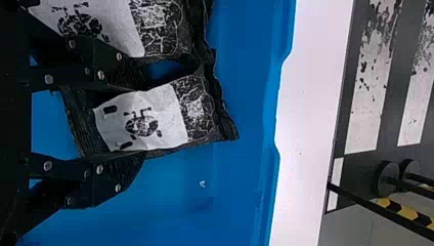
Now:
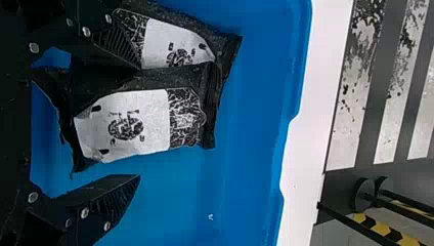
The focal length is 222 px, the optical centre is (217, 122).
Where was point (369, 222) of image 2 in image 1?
[394, 207]
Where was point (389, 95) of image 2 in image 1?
[414, 71]
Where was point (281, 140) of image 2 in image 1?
[273, 87]
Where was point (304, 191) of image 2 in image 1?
[312, 159]
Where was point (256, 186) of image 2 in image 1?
[248, 144]
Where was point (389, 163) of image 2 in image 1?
[415, 145]
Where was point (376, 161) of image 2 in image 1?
[400, 143]
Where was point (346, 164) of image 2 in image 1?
[367, 147]
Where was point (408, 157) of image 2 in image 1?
out of view
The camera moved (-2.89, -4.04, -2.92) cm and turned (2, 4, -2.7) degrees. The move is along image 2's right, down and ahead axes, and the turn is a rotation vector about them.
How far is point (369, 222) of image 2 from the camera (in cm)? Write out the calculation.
In image 1: (394, 207)
Lens distortion: small
Corrected for the turn = (394, 207) rotated by (-2, -4, 2.7) degrees = (368, 219)
Disparity in y = 219 - 222 = -3 px, too small to triangulate
Depth by eye ~ 195.3 cm
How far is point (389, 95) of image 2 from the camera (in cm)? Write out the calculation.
In image 1: (414, 71)
Lens distortion: small
Corrected for the turn = (414, 71) rotated by (-2, -4, 2.7) degrees = (389, 90)
Disparity in y = 90 - 95 = -5 px, too small to triangulate
Depth by eye ~ 200.0 cm
